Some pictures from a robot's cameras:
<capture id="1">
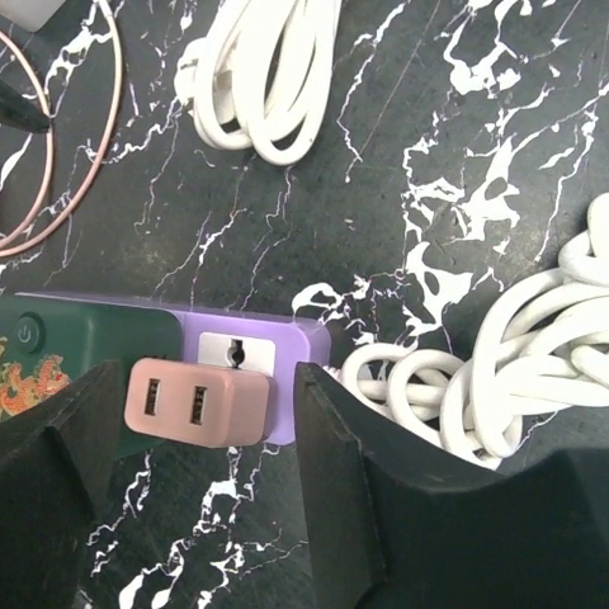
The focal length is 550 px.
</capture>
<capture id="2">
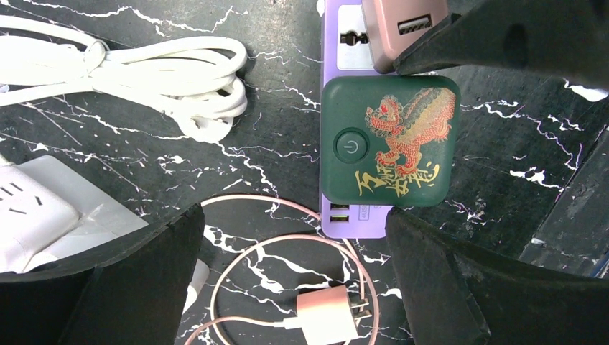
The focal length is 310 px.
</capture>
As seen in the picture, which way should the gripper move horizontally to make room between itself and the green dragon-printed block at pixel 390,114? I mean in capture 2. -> left
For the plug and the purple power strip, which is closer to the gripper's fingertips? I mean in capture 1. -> plug
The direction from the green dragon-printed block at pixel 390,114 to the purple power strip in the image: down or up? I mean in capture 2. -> up
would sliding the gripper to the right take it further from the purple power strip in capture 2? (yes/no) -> No
